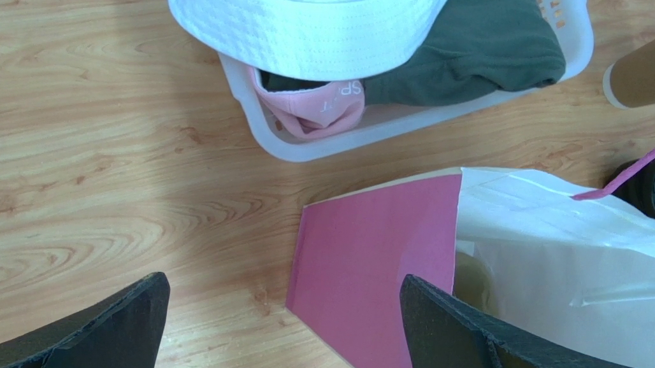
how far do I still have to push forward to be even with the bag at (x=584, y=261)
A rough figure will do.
about 11 centimetres
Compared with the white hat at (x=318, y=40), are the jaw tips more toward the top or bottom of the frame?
bottom
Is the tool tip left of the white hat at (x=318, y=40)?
yes
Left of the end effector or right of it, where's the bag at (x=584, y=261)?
right
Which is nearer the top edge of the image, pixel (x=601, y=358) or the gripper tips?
the gripper tips
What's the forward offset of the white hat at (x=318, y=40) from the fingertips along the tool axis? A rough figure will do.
about 21 centimetres
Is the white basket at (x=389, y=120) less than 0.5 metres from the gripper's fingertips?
yes
